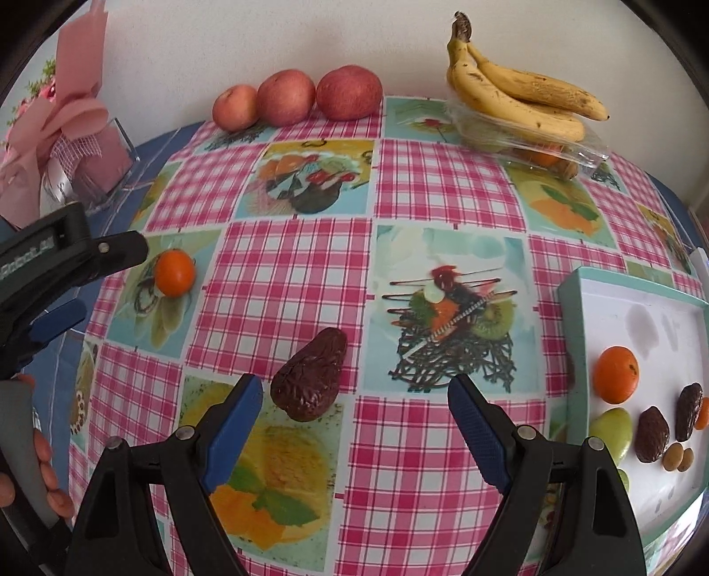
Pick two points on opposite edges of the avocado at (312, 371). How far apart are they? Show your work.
True size ≈ 3.0 cm
Edges: (295, 354), (336, 395)
Size in pixels = √((336 − 295)² + (395 − 354)²) = 58 px
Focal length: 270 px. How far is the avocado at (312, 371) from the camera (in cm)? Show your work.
Distance = focal length × true size / size in pixels = 270 × 3.0 / 58 = 14.0 cm
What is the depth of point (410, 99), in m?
0.284
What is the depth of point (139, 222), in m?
0.233
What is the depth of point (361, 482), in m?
0.128
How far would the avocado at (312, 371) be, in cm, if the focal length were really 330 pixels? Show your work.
Distance = focal length × true size / size in pixels = 330 × 3.0 / 58 = 17.1 cm
